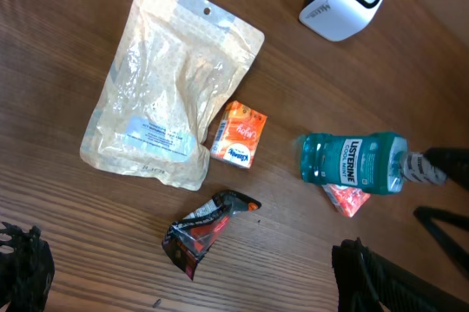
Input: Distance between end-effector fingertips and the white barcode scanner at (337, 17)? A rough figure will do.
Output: 16 in
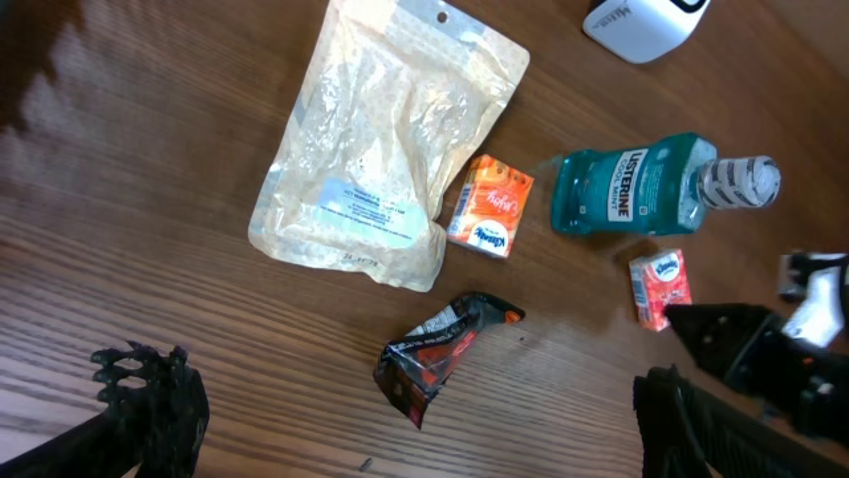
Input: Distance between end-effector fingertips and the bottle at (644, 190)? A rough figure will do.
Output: 11 in
